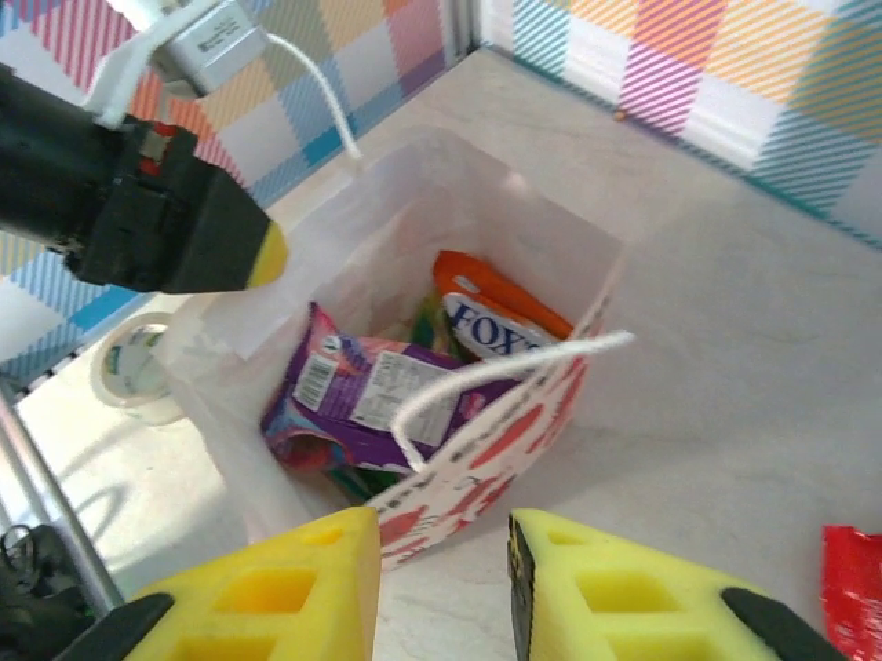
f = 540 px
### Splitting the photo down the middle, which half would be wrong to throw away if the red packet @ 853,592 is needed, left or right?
right

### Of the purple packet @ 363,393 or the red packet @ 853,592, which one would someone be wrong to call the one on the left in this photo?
the red packet

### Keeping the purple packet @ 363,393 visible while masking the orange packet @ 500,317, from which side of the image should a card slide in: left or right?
right

